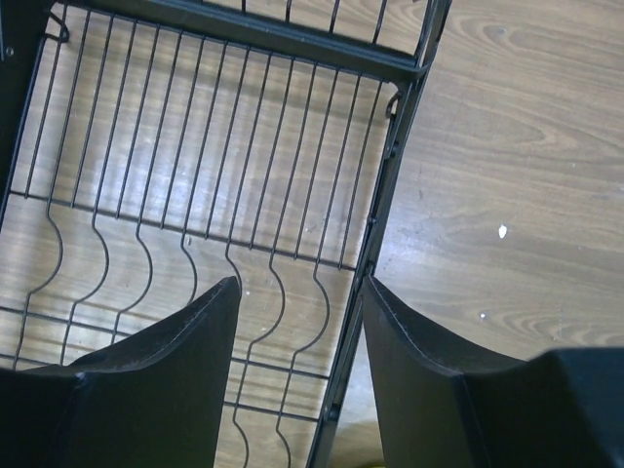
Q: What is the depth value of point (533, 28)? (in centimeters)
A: about 32.5 centimeters
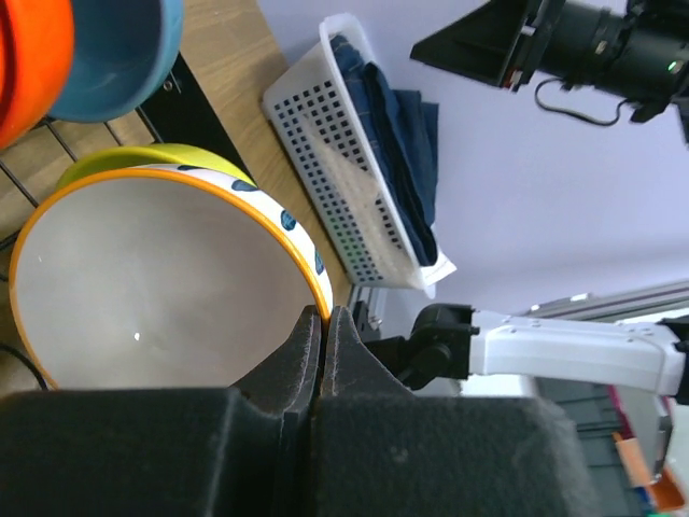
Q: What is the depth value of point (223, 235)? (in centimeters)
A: about 14.7 centimeters
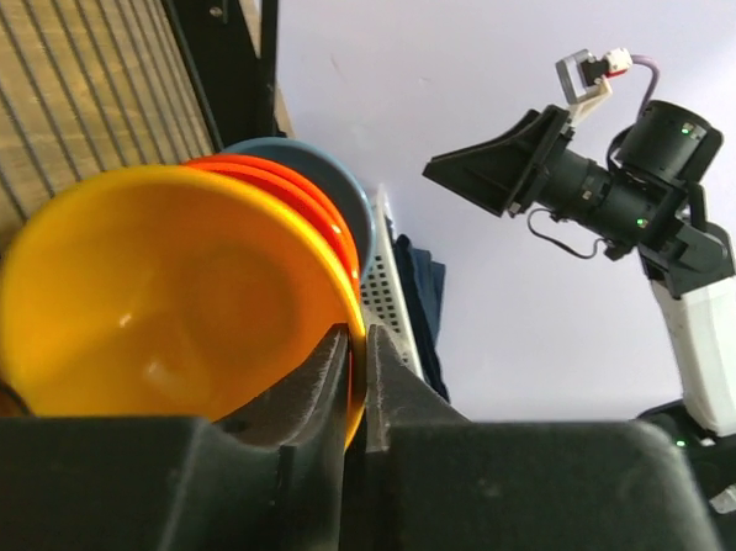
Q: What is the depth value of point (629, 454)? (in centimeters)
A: about 3.2 centimeters
